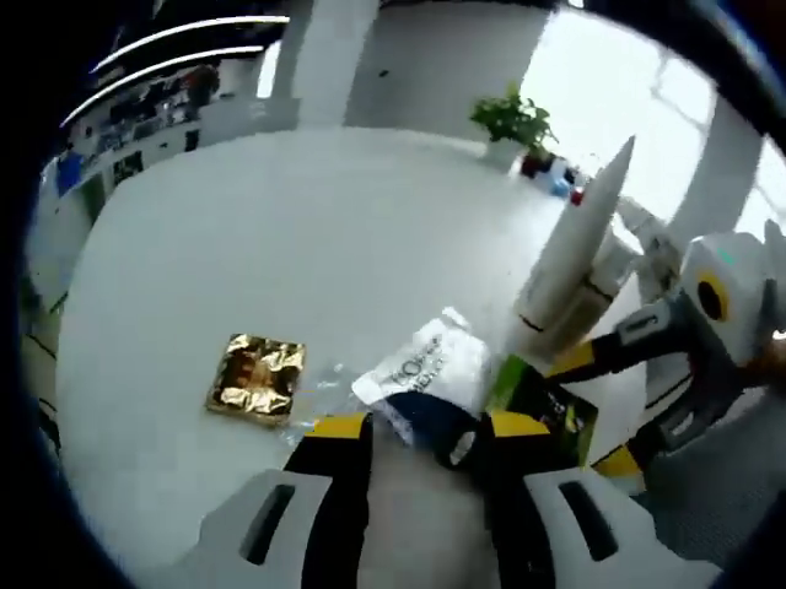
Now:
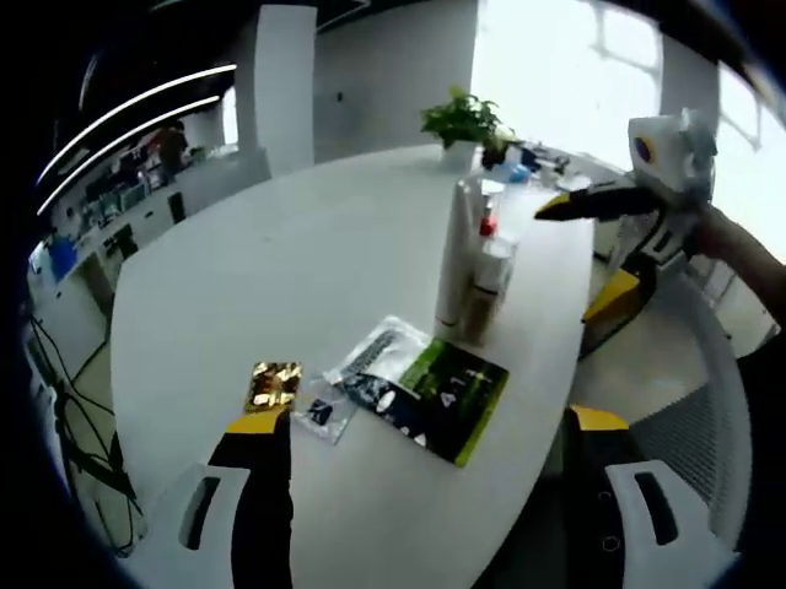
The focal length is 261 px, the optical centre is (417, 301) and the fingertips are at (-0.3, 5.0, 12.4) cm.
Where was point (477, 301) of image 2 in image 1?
[582, 303]
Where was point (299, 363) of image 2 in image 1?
[301, 347]
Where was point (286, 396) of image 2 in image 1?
[276, 399]
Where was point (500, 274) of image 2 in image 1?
[622, 275]
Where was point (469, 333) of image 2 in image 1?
[558, 342]
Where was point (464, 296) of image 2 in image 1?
[571, 295]
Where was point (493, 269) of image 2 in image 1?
[616, 268]
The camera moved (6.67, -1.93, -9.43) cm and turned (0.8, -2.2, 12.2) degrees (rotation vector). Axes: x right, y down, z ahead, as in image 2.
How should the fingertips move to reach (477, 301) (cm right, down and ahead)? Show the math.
Match in image 1: (582, 303)
Lens distortion: too large to triangulate
Depth by eye ≈ 25.1 cm
Right of the camera = (x - centre x) · depth / focal length = (477 - 417) · 25.1 / 261 = 5.8 cm
Down from the camera = (y - centre y) · depth / focal length = (301 - 301) · 25.1 / 261 = 0.0 cm
From the fingertips = (right, down, depth) - fingertips = (5.8, 0.0, 25.1) - (-0.3, 5.0, 12.4) = (6.1, -5.0, 12.7) cm
Between the fingers? no
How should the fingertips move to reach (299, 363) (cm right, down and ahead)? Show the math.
Match in image 1: (301, 347)
Lens distortion: too large to triangulate
Depth by eye ≈ 26.2 cm
Right of the camera ≈ -13.1 cm
Down from the camera ≈ 6.9 cm
From the fingertips = (right, down, depth) - fingertips = (-13.1, 6.9, 26.2) - (-0.3, 5.0, 12.4) = (-12.8, 1.9, 13.8) cm
Between the fingers? no
